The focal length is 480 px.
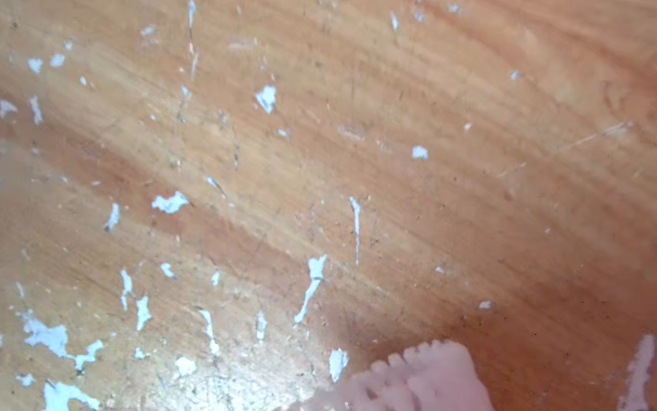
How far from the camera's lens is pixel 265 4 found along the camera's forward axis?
0.540ft

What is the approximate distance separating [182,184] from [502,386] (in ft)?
0.387

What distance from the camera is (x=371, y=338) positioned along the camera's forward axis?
14.8cm

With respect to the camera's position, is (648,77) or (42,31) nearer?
(648,77)

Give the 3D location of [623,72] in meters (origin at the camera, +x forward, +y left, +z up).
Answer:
(0.131, -0.085, 0.036)

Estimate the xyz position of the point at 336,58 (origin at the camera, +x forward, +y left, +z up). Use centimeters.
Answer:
(15.7, -0.4, 4.1)

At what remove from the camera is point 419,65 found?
14.9 cm

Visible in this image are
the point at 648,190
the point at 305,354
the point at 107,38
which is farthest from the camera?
the point at 107,38

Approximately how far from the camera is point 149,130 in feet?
0.571

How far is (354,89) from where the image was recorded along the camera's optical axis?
155 millimetres

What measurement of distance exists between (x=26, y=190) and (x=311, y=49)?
0.107m

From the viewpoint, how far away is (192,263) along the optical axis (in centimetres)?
16.7

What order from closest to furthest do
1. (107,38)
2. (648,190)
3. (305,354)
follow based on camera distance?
(648,190) < (305,354) < (107,38)

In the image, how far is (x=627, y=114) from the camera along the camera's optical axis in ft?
0.426

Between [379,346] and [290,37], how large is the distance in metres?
0.093

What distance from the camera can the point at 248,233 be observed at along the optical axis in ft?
0.531

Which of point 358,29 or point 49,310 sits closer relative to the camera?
point 358,29

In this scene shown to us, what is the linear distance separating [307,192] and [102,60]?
0.079 meters

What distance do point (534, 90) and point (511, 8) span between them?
2.3 cm

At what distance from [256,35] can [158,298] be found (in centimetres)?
8.5

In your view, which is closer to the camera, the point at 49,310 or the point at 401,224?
the point at 401,224

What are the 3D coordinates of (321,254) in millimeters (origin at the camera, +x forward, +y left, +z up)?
(154, 1, -15)

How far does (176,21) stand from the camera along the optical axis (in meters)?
0.173
